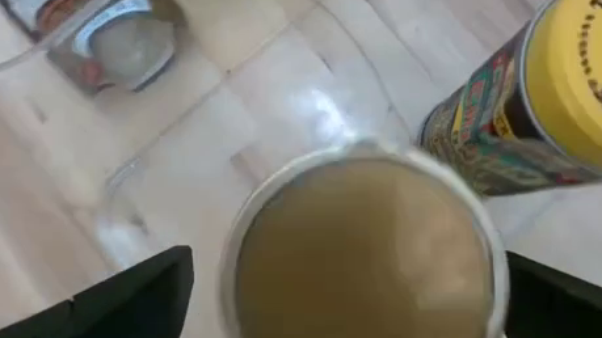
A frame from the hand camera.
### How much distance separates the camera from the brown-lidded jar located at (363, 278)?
Roughly 85 mm from the viewpoint.

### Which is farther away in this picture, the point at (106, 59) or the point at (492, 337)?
The point at (106, 59) sits farther back.

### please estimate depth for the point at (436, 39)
Roughly 210 mm from the viewpoint.

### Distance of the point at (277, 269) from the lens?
Close to 85 mm.

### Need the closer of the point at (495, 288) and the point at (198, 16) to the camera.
The point at (495, 288) is in front.

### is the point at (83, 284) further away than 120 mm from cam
yes

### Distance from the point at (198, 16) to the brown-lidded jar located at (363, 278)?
~174 mm

